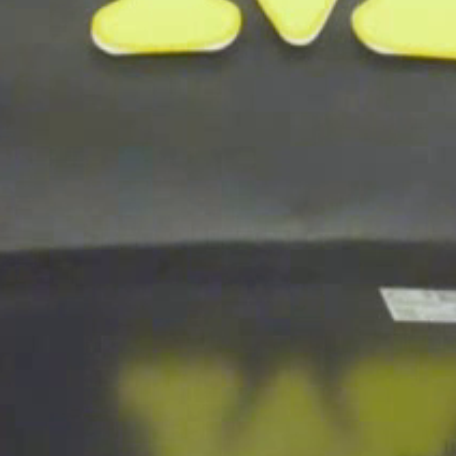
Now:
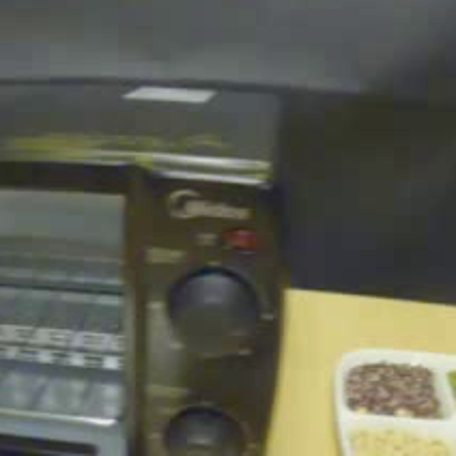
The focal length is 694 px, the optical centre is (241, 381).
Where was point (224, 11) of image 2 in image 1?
[371, 151]
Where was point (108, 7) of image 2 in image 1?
[233, 146]
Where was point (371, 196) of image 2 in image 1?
out of view
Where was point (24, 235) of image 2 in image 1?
out of view
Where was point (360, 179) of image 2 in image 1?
out of view
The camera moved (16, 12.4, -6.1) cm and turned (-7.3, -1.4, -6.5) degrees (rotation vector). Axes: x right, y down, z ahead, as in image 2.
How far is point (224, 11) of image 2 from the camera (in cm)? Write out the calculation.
Same point in image 1: (371, 151)
Lens distortion: too large to triangulate
Depth ≈ 53.6 cm
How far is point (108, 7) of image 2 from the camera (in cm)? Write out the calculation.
Same point in image 1: (233, 146)
Lens distortion: too large to triangulate
Depth ≈ 53.3 cm
